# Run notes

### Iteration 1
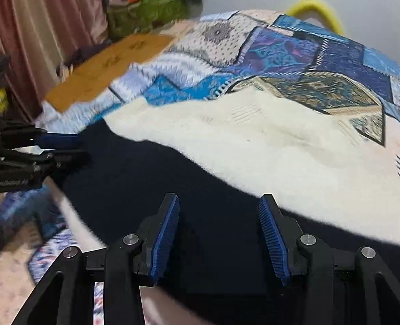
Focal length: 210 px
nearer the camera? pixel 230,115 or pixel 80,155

pixel 80,155

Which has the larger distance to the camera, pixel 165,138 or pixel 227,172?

pixel 165,138


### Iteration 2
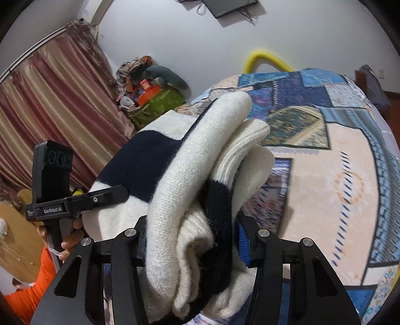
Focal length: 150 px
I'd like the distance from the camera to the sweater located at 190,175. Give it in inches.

3.0 inches

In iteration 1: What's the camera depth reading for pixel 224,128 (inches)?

8.8 inches


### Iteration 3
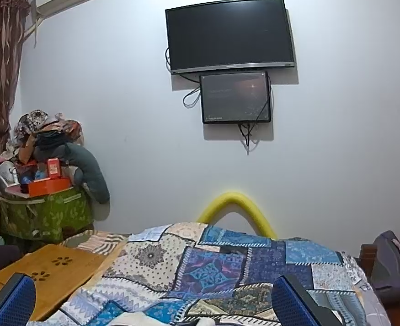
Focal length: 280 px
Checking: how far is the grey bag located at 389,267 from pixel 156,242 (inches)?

50.6 inches

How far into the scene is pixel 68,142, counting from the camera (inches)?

67.8 inches

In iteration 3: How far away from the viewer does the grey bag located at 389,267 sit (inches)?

48.5 inches

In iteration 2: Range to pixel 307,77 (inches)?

15.6 inches

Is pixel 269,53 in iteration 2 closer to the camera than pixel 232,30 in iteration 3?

yes

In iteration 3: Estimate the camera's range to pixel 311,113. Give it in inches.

60.8 inches

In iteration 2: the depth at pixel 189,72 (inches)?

56.3 inches

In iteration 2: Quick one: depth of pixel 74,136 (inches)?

49.6 inches

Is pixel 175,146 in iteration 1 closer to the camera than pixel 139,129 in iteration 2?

yes

